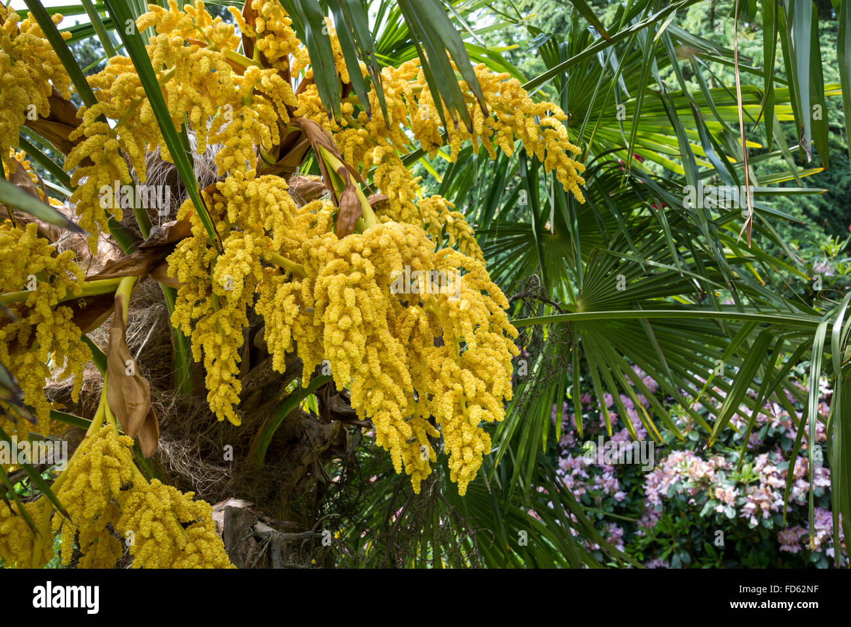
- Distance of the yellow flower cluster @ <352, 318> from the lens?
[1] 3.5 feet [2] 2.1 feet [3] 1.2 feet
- 1
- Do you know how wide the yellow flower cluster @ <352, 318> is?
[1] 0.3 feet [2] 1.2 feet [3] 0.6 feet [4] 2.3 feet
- 2
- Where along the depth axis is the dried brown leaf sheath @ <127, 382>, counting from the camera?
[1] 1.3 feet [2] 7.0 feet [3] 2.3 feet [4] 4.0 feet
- 4
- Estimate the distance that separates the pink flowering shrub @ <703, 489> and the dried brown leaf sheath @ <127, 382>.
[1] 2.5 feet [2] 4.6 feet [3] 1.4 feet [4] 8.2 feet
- 4
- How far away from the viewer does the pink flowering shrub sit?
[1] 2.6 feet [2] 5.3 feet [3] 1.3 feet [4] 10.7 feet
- 4
